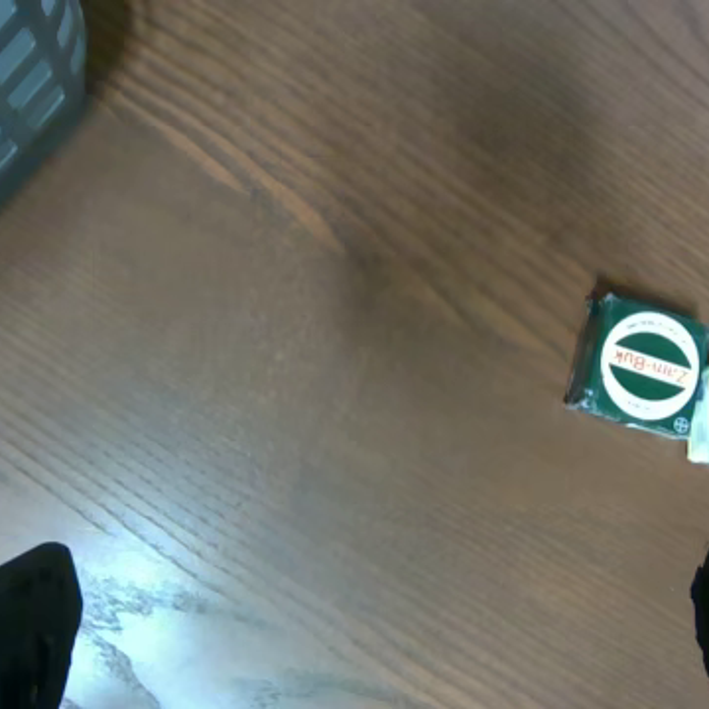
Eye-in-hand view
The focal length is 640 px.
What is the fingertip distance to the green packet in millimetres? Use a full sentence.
The distance separating the green packet from the fingertips is 273mm.
